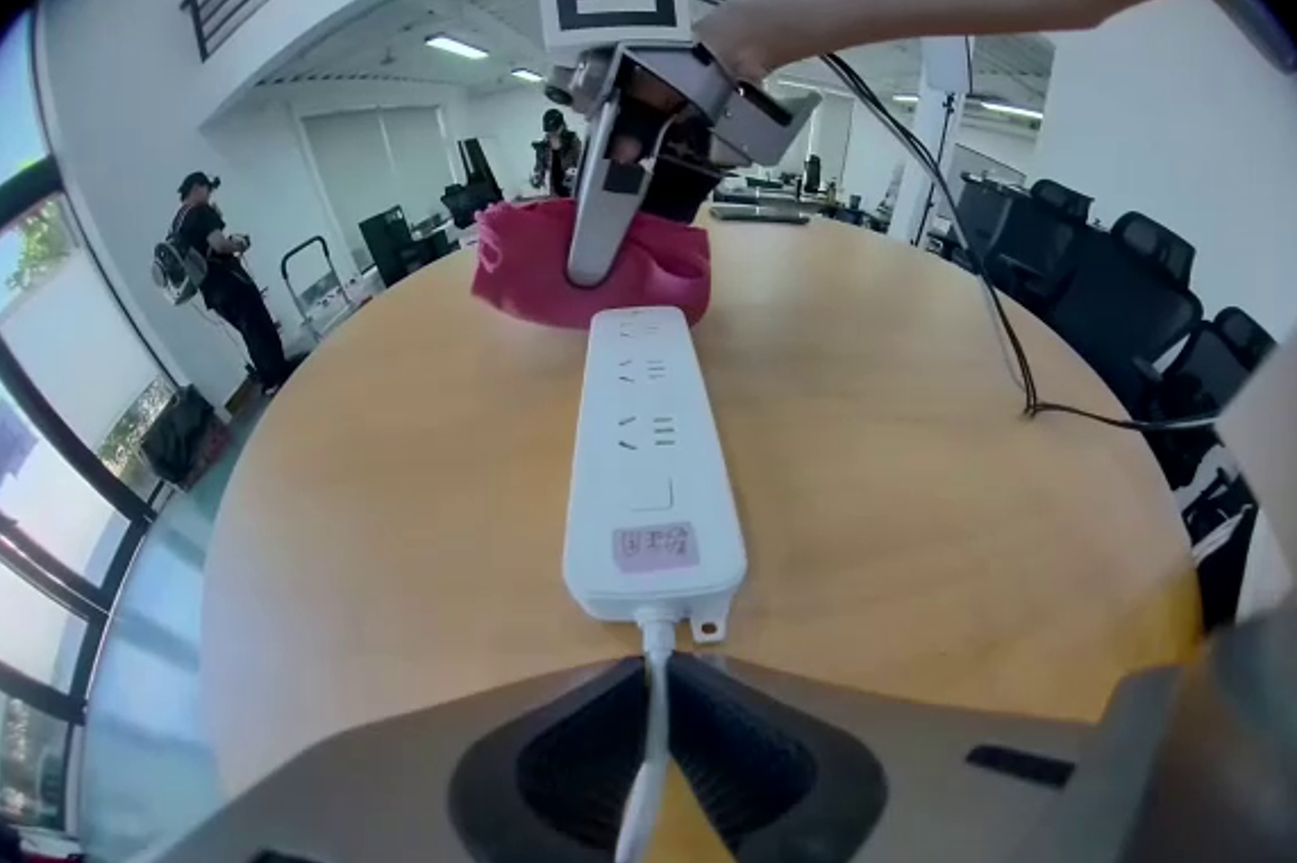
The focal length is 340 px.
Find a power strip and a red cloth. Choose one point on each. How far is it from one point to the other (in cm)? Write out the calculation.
Power strip: at (655, 450), depth ~ 13.3 cm
Red cloth: at (532, 271), depth ~ 17.3 cm
Offset in the image plane ~ 13.0 cm
Depth offset = 17.3 - 13.3 = 4.0 cm
Distance = sqrt(offset in the image plane**2 + depth offset**2) = sqrt(13.0**2 + 4.0**2) = 13.6 cm
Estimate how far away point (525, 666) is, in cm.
11.6
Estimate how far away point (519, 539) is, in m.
0.147
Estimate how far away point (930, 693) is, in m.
0.104
